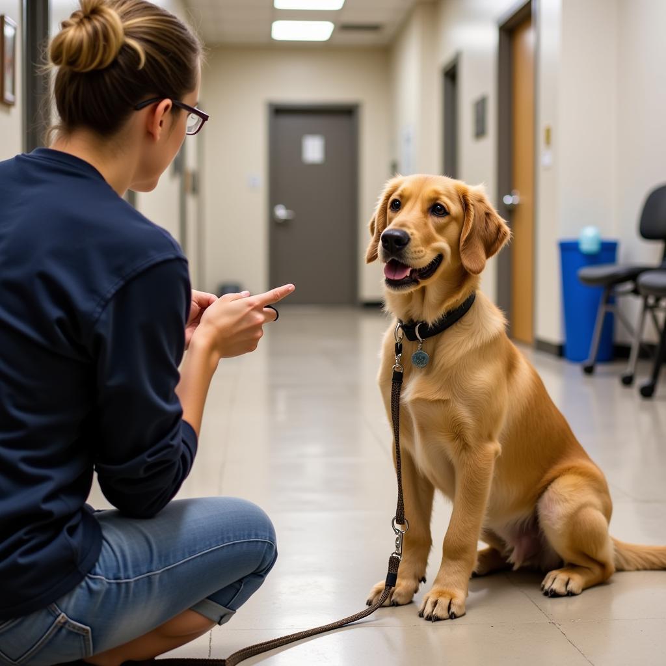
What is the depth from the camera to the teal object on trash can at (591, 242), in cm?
580.5
